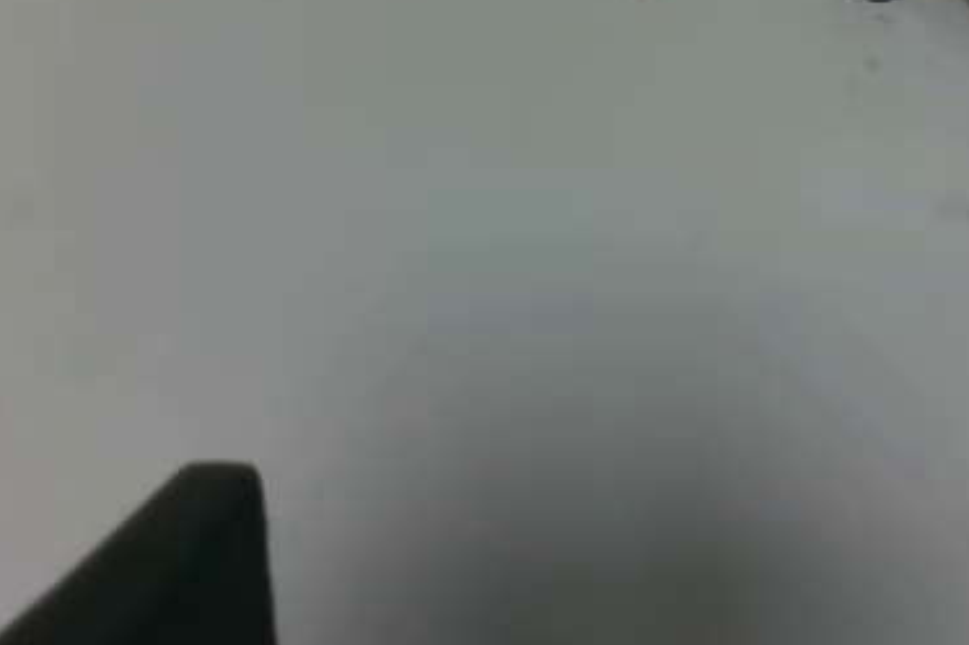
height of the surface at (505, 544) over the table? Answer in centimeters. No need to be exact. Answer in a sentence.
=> The surface at (505, 544) is 0 centimeters above the table.
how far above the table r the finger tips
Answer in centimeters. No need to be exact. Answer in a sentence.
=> The fingertips are 24 centimeters off the table.
